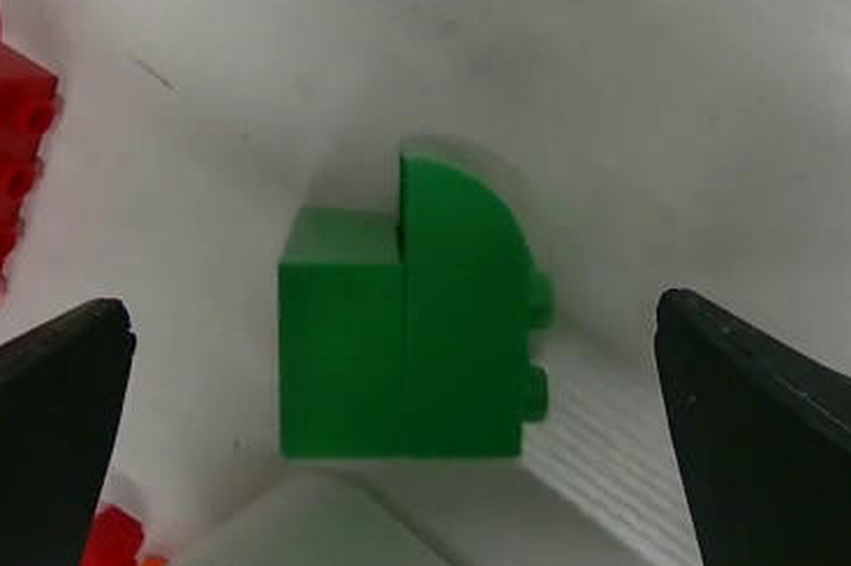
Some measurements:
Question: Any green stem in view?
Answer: Nope

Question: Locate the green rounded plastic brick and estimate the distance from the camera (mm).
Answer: (x=408, y=340), 140 mm

